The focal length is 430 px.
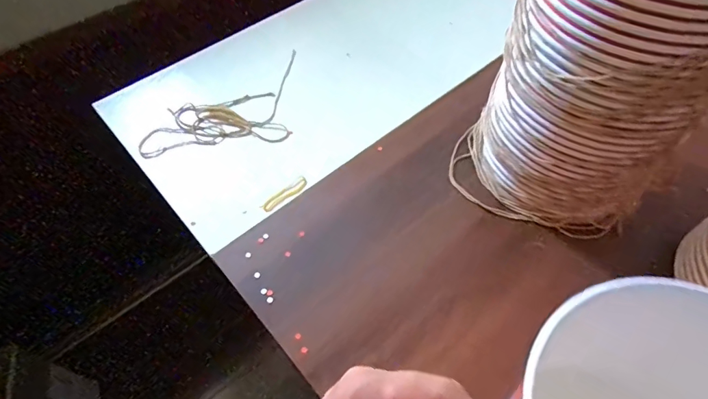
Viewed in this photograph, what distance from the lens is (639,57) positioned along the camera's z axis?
0.276m

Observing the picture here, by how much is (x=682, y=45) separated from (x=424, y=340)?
0.908 feet

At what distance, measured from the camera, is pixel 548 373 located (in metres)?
0.309

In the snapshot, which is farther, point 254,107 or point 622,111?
point 254,107

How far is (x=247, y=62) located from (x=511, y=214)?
0.423 m

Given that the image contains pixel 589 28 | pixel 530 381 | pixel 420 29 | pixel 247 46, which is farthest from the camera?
pixel 420 29

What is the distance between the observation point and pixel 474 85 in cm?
52.3

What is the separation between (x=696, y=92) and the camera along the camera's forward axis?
283mm

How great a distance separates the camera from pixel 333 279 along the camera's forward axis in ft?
1.310

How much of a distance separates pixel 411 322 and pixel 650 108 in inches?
9.64

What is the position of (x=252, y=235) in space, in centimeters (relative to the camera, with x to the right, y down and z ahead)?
(-9.9, 3.5, 42.0)

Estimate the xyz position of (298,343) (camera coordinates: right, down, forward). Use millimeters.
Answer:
(-46, 118, 354)

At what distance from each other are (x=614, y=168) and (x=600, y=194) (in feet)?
0.101

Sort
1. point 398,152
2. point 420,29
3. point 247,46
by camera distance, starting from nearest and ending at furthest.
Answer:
1. point 398,152
2. point 247,46
3. point 420,29

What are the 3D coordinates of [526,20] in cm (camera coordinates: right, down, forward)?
(13.4, -13.8, 33.3)

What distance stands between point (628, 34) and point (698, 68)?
46 mm

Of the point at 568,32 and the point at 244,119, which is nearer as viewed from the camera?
the point at 568,32

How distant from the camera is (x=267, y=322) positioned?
0.366m

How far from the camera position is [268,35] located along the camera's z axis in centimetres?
64.0

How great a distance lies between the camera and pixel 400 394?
0.632 feet

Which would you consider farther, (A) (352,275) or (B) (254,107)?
(B) (254,107)

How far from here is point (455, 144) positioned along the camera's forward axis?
482 mm

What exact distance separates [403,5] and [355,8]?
0.098 meters
